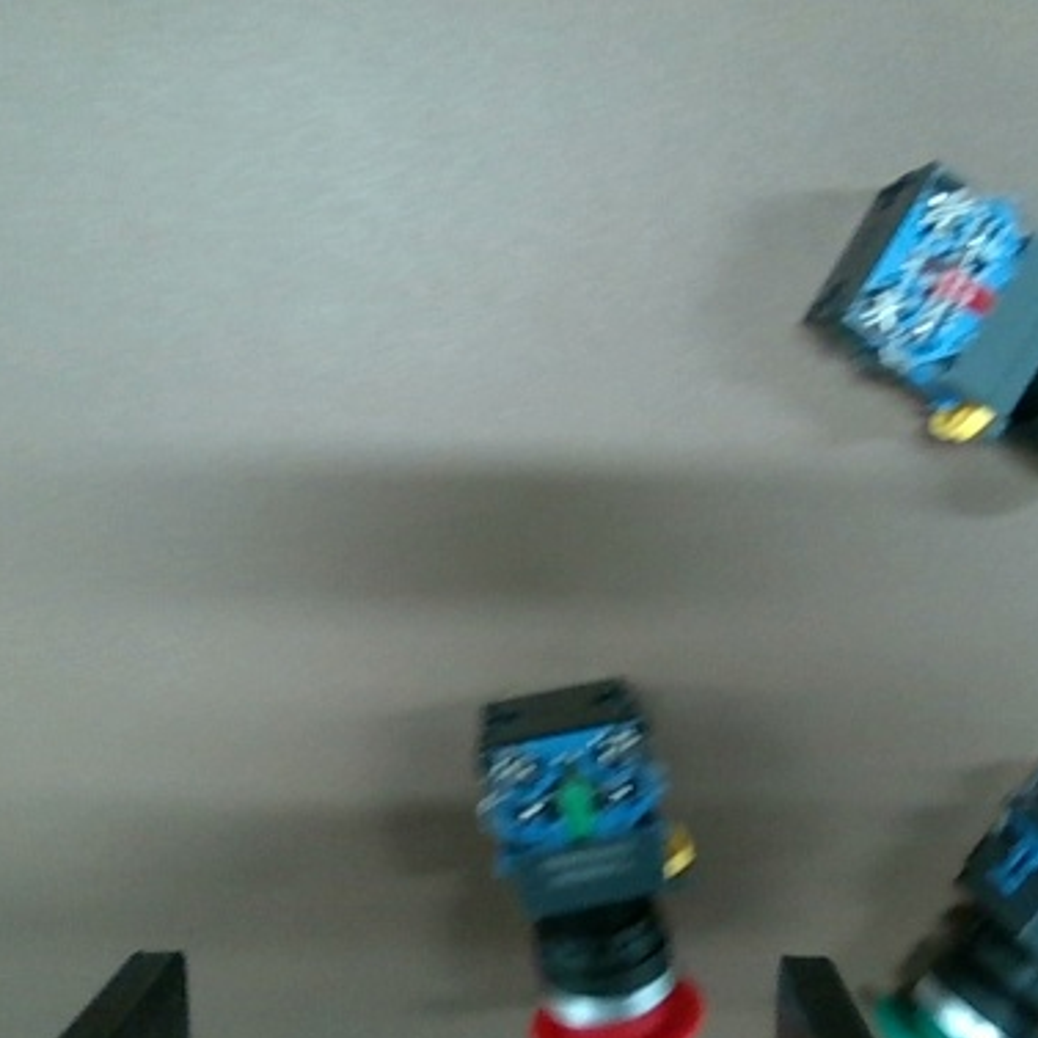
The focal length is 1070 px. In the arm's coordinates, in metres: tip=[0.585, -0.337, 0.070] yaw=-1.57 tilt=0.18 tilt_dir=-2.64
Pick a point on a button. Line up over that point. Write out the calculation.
Button: pixel (587, 876)
Spot straight below the gripper: (474, 775)
Error right in the picture ≈ 0.022 m
Error up in the picture ≈ -0.010 m
Picture right, in the arm's axes = (cos(yaw), sin(yaw)) = (cos(-1.57), sin(-1.57)) = (0.001, -1.000)
Picture up, in the arm's axes = (-sin(yaw), cos(yaw)) = (1.000, 0.001)
Move = error right × picture right + error up × picture up = 0.022 × (0.001, -1.000) + (-0.010) × (1.000, 0.001) = (-0.010, -0.022) m
New position = tip + move = (0.585, -0.337) + (-0.010, -0.022) = (0.575, -0.359) m
Distance to move = √((-0.010)² + (-0.022)²) = 0.024 m
Already lined up (within 0.02 m)? 0.024 ≥ 0.02, so no
